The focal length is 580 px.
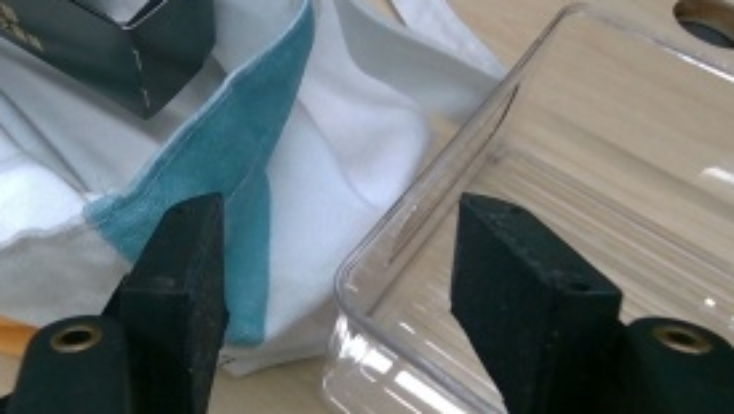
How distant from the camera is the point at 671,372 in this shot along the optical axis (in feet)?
0.222

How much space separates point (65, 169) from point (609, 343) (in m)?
0.219

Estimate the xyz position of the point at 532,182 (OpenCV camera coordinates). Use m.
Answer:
(0.073, -0.011, 0.271)

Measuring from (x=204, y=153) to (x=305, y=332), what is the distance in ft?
0.253

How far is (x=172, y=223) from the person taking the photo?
8.6 centimetres

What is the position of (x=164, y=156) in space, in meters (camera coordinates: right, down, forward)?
(-0.043, -0.011, 0.119)

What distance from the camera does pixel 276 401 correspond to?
19.7 centimetres

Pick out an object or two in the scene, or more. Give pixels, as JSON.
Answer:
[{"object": "clear plastic tray", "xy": [657, 150]}]

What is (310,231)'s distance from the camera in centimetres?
16.6

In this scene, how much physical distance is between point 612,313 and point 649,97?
0.203m

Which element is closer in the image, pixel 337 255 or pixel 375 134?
pixel 337 255

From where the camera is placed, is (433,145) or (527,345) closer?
(527,345)

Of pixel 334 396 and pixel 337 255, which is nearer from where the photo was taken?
pixel 337 255

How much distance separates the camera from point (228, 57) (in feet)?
0.792

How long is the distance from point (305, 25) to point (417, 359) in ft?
0.298

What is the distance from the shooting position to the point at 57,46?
201 mm

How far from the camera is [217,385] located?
0.197 metres

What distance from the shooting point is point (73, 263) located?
0.121 metres
